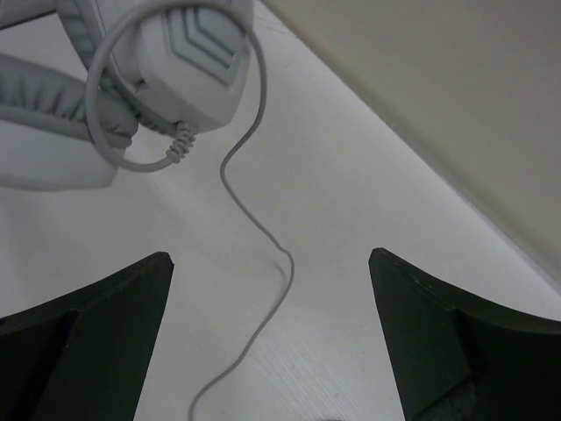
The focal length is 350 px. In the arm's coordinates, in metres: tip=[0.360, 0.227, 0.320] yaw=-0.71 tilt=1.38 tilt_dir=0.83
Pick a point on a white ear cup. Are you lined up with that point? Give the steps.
White ear cup: pixel (188, 61)
Spot straight below the gripper: (234, 348)
Gap right in the image ≈ -0.040 m
Gap up in the image ≈ 0.068 m
Image right, in the arm's axes = (cos(yaw), sin(yaw)) = (cos(-0.71), sin(-0.71)) = (0.758, -0.652)
Image up, in the arm's axes = (-sin(yaw), cos(yaw)) = (0.652, 0.758)
Move = gap right · image right + gap up · image up = -0.040 · (0.758, -0.652) + 0.068 · (0.652, 0.758) = (0.014, 0.078) m
New position = tip + move = (0.360, 0.227) + (0.014, 0.078) = (0.374, 0.305) m
Distance to move = √(0.014² + 0.078²) = 0.079 m
Lined up (within 0.02 m)? 0.079 ≥ 0.02, so no
